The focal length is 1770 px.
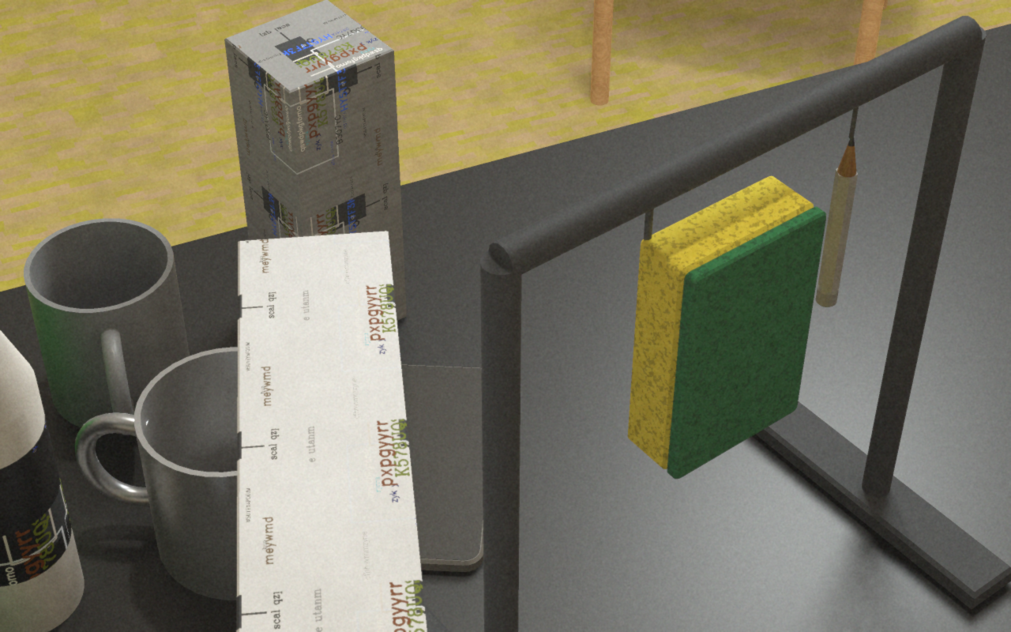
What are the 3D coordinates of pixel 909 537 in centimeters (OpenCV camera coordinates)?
(20.3, 11.1, 89.0)

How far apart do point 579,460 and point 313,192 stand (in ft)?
0.66

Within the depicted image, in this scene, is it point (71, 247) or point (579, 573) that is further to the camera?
point (71, 247)

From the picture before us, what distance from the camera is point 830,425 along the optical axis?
0.97 meters

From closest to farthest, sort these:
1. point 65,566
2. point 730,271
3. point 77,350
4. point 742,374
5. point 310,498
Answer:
point 310,498 → point 730,271 → point 742,374 → point 65,566 → point 77,350

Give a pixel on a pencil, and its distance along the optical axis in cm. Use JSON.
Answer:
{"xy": [837, 228], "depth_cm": 74.8}

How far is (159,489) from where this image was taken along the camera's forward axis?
0.84 metres

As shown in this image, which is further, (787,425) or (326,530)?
(787,425)

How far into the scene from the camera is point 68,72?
2.73 meters

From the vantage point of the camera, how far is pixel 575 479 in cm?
93.7

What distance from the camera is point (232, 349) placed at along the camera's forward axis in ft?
2.89

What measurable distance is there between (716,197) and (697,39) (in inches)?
68.10

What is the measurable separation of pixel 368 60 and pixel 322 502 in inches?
16.15

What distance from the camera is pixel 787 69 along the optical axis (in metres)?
2.74

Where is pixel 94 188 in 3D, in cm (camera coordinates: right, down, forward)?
(-58.3, -18.1, 250.9)

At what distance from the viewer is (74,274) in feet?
3.20

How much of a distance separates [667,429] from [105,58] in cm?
220.8

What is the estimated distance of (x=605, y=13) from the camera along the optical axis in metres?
2.56

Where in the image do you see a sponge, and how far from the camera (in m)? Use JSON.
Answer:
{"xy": [723, 324], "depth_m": 0.679}
